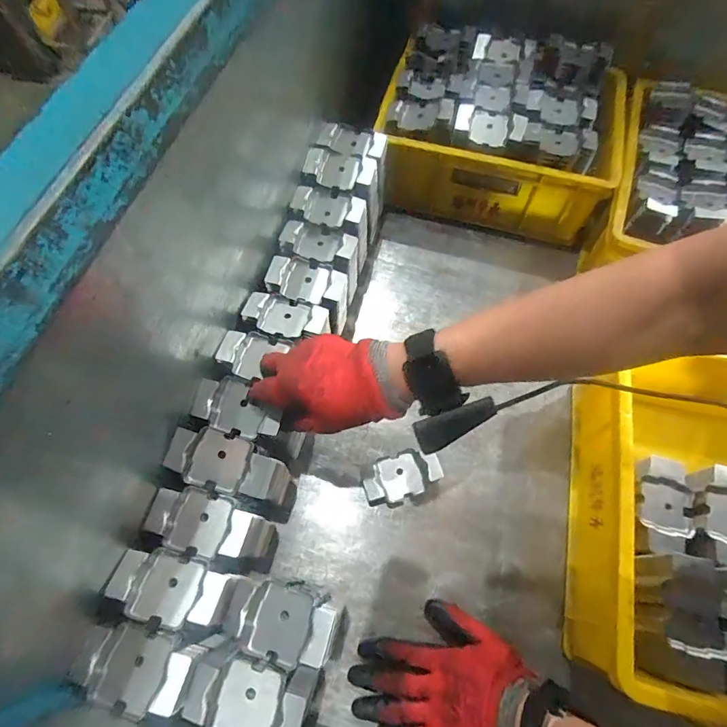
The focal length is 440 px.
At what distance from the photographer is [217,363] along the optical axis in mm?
445

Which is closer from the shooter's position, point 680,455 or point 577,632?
point 577,632

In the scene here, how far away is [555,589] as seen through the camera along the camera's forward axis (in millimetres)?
495

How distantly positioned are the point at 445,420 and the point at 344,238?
27.8 centimetres

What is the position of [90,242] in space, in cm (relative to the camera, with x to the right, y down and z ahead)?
(-13.4, -6.0, 21.7)

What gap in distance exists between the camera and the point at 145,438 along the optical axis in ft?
1.395

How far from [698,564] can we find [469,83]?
0.631m

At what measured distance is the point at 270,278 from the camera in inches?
20.29

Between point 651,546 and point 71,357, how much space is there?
63.5 cm

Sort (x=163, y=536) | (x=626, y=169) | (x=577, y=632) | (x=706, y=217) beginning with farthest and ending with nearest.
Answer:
(x=626, y=169), (x=706, y=217), (x=577, y=632), (x=163, y=536)

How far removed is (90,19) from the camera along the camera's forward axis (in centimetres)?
180.6

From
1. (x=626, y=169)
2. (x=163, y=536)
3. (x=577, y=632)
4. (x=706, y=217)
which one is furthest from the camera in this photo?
(x=626, y=169)

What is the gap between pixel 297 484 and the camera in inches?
20.93

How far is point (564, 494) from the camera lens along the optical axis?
0.529m

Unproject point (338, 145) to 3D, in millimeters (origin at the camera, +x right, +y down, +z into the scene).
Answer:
(-34, -292, 589)

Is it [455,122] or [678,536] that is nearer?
[678,536]

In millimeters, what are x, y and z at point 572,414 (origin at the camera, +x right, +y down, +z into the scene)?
(259, 64, 546)

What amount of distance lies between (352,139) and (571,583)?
0.603 meters

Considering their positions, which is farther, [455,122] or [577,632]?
[455,122]

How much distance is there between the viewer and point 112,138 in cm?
21.6

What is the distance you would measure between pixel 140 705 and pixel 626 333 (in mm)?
447

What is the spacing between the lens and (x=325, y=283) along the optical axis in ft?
1.685

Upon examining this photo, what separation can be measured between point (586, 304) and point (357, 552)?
1.190 ft
